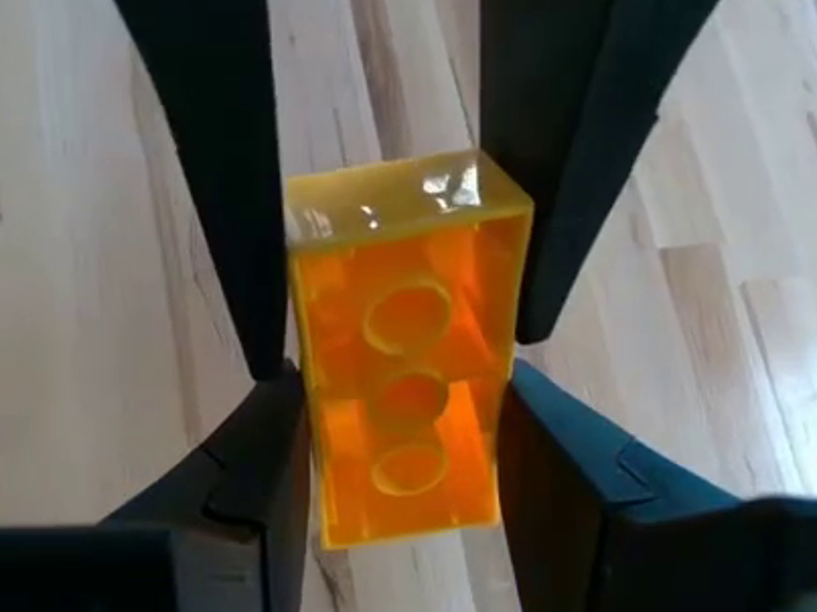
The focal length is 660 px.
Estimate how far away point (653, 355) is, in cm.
29.1
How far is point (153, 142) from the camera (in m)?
0.248
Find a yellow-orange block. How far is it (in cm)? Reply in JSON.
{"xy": [408, 227], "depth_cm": 8.3}
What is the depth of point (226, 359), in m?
0.233
